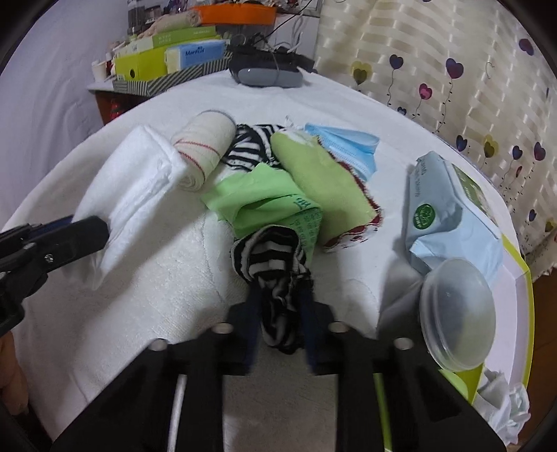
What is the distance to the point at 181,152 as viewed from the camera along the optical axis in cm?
14.1

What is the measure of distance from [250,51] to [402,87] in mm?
428

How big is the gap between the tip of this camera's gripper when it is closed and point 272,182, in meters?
0.070

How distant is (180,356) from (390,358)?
77 millimetres

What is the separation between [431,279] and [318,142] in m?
0.149

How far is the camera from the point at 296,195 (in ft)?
0.427

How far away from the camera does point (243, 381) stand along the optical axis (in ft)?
0.330

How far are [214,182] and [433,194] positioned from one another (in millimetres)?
193

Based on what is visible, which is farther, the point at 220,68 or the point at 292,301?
the point at 220,68

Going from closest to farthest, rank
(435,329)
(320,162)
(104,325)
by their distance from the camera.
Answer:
(435,329)
(104,325)
(320,162)

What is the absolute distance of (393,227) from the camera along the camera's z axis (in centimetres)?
17.8

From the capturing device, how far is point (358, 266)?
0.152m

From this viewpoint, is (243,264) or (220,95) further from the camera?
(220,95)

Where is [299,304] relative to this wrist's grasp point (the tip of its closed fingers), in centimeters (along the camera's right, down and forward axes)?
(0.9, -0.3, -3.4)

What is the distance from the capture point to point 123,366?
3.51 inches

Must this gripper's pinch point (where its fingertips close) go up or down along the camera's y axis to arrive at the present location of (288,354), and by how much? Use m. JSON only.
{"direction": "down", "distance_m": 0.035}

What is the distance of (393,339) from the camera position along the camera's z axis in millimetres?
107

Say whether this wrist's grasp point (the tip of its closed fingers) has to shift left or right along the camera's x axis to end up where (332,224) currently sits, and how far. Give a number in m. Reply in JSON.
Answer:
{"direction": "right", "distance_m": 0.034}

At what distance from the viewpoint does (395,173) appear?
22.7 cm

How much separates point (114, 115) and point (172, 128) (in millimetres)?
840

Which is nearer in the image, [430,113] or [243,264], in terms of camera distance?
[243,264]

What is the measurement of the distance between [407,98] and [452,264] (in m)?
0.598

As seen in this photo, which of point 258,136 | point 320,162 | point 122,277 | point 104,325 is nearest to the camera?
point 104,325

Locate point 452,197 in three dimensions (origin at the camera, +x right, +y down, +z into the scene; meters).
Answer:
(0.135, -0.027, 0.122)

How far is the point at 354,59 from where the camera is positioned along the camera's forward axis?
1.358 ft

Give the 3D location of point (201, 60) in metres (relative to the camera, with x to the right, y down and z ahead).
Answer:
(-0.174, -0.396, 0.349)

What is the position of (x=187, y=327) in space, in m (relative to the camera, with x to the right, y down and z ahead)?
(-0.054, 0.058, 0.114)
